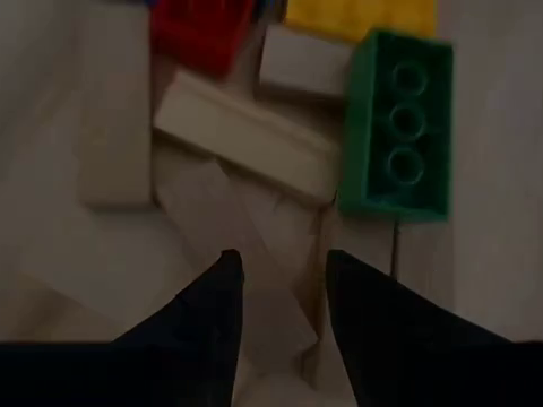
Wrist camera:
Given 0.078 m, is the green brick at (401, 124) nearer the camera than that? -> no
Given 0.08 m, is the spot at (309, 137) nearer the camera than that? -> no
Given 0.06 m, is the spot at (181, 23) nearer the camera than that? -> no
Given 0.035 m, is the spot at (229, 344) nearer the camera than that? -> no
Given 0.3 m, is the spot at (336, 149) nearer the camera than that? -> yes
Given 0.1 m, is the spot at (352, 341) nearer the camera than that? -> yes
